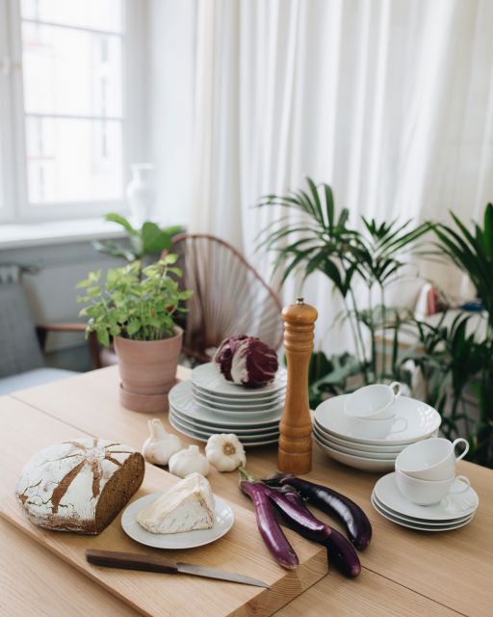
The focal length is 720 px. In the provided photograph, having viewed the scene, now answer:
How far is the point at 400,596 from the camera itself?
953 millimetres

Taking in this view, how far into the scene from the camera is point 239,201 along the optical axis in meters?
3.36

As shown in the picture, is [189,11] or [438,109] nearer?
[438,109]

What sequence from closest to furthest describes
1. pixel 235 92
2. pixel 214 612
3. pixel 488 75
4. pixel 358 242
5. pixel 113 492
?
pixel 214 612, pixel 113 492, pixel 358 242, pixel 488 75, pixel 235 92

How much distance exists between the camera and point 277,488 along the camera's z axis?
118 centimetres

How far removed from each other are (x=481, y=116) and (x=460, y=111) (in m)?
0.08

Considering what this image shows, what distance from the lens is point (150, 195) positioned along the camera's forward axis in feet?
10.8

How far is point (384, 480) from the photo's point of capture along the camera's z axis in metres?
1.21

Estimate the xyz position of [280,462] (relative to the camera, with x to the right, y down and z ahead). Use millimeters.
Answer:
(62, 278, 1292)

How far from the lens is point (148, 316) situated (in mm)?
1485

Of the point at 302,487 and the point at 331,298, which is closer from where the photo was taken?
the point at 302,487

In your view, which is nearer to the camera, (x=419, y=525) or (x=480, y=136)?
(x=419, y=525)

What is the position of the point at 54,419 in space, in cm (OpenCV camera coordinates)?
(-41, 24, 151)

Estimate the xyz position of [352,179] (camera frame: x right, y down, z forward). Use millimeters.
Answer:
(427, -516, 2869)

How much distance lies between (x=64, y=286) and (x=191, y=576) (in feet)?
7.72

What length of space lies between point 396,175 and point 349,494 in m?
1.78

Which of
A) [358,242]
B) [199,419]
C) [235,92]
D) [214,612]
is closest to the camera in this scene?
[214,612]

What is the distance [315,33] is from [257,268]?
1.02 metres

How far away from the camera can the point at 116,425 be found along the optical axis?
149 centimetres

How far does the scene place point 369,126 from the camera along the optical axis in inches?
110

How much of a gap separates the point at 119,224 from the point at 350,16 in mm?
1245

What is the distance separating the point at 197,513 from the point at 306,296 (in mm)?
2115

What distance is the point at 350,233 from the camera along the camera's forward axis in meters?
2.12
